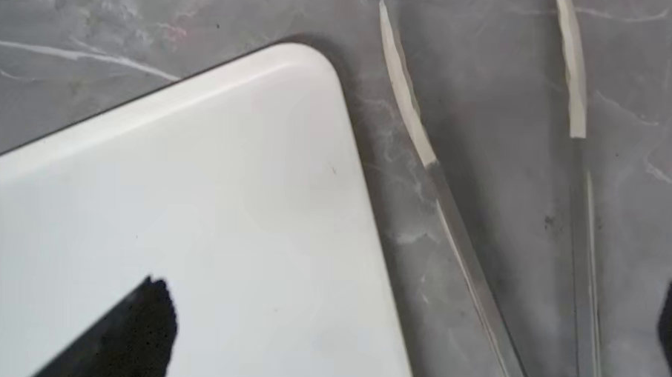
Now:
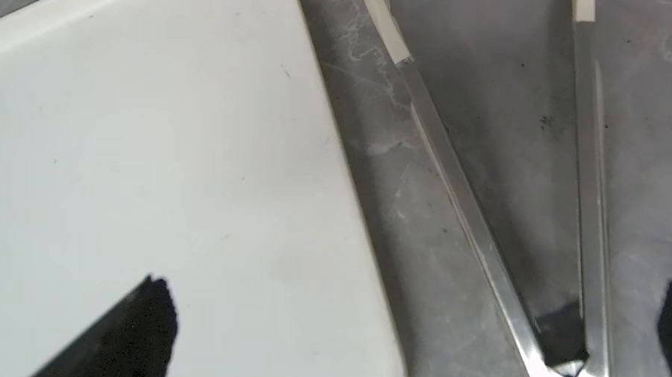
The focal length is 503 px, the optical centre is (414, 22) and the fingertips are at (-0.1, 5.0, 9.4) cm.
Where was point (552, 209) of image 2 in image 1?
[553, 299]
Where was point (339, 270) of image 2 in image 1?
[370, 345]
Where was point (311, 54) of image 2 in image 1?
[355, 154]
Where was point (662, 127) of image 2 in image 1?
[646, 231]
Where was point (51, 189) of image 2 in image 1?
[129, 260]
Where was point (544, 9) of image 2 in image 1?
[547, 125]
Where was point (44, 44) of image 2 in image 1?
[135, 135]
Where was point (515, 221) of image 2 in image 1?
[522, 309]
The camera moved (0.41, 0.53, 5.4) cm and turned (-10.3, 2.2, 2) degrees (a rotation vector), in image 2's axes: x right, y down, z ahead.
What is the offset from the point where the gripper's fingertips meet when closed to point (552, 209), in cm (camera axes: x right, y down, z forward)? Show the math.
In image 1: (553, 299)
Lens distortion: small, but non-square pixels can throw off triangulation
Depth by eye ≈ 19.3 cm
Right of the camera ≈ 5.3 cm
Down from the camera ≈ 6.8 cm
From the fingertips = (right, down, depth) − fingertips = (5.3, 6.8, 19.3) − (-0.1, 5.0, 9.4) = (5.4, 1.8, 9.9) cm
Would the fingertips close on that exact spot? no
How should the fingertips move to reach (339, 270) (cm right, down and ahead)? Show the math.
In image 1: (370, 345)
Lens distortion: small, but non-square pixels can throw off triangulation
Depth by eye ≈ 19.5 cm
Right of the camera ≈ -2.9 cm
Down from the camera ≈ 9.1 cm
From the fingertips = (right, down, depth) − fingertips = (-2.9, 9.1, 19.5) − (-0.1, 5.0, 9.4) = (-2.8, 4.1, 10.1) cm
Would the fingertips close on that exact spot? no
